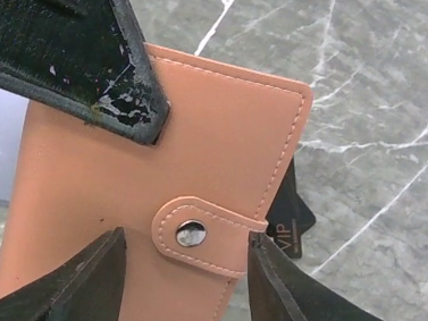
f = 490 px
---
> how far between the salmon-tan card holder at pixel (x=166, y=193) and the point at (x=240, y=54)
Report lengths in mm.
275 millimeters
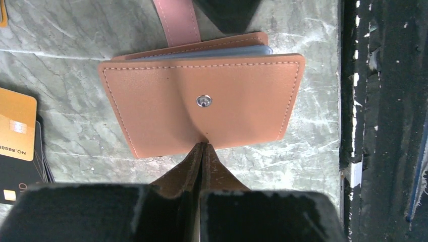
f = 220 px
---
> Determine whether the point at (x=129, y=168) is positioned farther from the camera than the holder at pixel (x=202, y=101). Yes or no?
Yes
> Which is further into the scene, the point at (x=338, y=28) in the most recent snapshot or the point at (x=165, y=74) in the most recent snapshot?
The point at (x=338, y=28) in the most recent snapshot
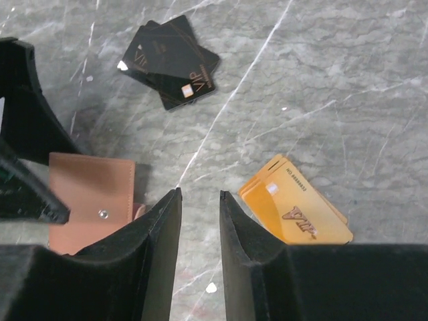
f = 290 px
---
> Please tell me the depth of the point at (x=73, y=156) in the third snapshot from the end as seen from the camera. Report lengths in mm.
137 millimeters
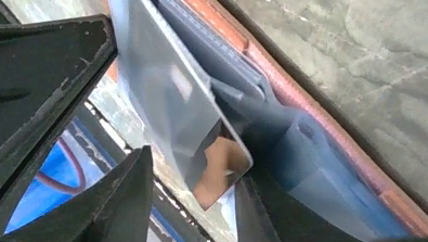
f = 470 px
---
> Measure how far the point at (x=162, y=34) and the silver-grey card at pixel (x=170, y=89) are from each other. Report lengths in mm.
20 millimeters
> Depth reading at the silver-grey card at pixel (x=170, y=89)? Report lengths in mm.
135 millimeters
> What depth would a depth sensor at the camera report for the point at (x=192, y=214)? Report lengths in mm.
265 millimeters
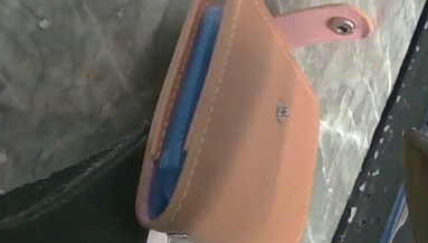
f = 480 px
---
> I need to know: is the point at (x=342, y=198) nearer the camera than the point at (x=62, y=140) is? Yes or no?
No
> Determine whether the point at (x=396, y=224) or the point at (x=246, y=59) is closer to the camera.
The point at (x=246, y=59)
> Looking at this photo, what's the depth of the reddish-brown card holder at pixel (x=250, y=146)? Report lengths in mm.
158 millimeters
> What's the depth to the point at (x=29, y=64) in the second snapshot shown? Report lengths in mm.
141 millimeters
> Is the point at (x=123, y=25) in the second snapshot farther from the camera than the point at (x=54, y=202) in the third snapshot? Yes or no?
No
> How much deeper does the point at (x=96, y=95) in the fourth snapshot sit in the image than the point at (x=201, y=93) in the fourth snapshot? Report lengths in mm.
160 millimeters
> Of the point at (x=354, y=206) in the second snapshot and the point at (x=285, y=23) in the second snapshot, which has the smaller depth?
The point at (x=285, y=23) in the second snapshot
